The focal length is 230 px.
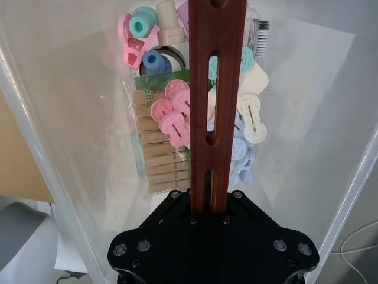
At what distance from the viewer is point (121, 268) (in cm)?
9.8

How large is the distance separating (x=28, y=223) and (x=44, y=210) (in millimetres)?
56

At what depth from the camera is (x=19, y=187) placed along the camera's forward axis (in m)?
0.445

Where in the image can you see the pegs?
(156, 163)

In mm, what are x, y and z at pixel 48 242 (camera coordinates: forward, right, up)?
(513, -311, -224)

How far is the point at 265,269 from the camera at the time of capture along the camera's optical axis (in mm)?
97

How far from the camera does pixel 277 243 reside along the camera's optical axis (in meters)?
0.109

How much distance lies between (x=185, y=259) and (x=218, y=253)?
0.015 metres

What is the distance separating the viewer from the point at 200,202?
126 mm

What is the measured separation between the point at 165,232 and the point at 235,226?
0.115 ft

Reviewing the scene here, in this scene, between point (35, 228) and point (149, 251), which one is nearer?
point (149, 251)

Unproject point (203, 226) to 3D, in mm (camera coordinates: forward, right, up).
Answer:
(119, 8, -43)

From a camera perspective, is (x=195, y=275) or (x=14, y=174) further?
(x=14, y=174)

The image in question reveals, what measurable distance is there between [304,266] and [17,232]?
520 millimetres

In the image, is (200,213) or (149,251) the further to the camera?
(200,213)

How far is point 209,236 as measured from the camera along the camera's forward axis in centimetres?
11.3

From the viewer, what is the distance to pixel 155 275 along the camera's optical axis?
9.5cm

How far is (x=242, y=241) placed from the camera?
110mm
